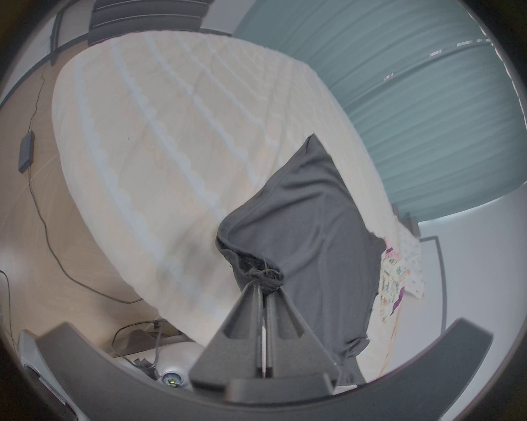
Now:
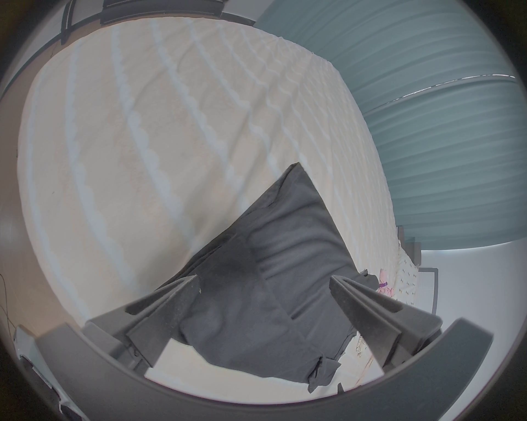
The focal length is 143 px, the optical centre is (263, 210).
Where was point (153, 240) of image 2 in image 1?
[228, 177]
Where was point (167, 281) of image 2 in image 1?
[241, 208]
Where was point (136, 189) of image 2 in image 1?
[211, 143]
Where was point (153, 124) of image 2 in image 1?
[212, 106]
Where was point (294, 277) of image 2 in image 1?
[321, 218]
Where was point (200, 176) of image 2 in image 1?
[251, 140]
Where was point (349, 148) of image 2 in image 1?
[336, 132]
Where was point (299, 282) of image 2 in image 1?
[326, 223]
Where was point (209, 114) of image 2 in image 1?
[245, 105]
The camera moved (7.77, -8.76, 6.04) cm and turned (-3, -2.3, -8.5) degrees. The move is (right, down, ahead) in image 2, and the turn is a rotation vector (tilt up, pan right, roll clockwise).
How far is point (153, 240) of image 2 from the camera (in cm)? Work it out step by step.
Match in image 1: (228, 177)
Lens distortion: too large to triangulate
Depth by eye: about 11.8 cm
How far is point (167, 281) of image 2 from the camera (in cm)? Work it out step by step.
Match in image 1: (241, 208)
Lens distortion: too large to triangulate
Depth by eye: about 11.8 cm
